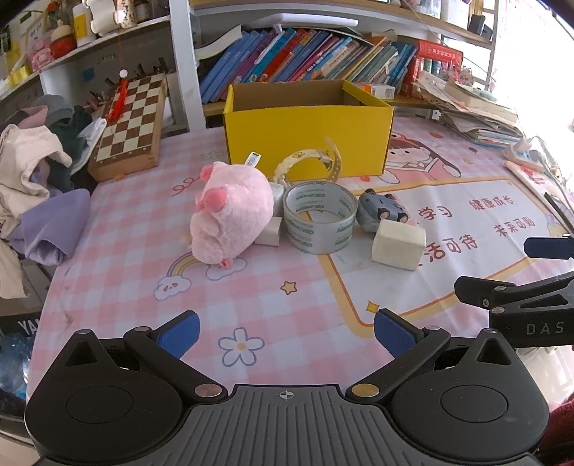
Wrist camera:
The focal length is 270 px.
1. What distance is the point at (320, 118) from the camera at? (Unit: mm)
Roughly 323 mm from the viewpoint.
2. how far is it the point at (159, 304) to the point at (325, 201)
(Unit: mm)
Roughly 230 mm in a straight line.
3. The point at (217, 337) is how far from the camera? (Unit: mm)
The depth is 225 mm.
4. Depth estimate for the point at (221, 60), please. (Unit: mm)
The camera is 532 mm from the point at (221, 60).
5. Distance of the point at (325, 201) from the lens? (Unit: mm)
The point at (325, 201) sits about 334 mm away.
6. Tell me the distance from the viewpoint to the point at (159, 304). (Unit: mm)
248 mm or so.
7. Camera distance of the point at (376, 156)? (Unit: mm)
Roughly 379 mm.
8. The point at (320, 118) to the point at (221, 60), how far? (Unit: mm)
Roughly 419 mm.
